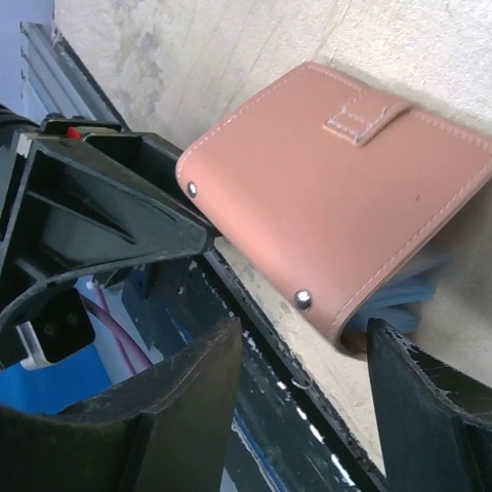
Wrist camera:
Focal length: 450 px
What's the distance between the gripper's fingertips and the brown card holder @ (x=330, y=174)?
Answer: 5.5 cm.
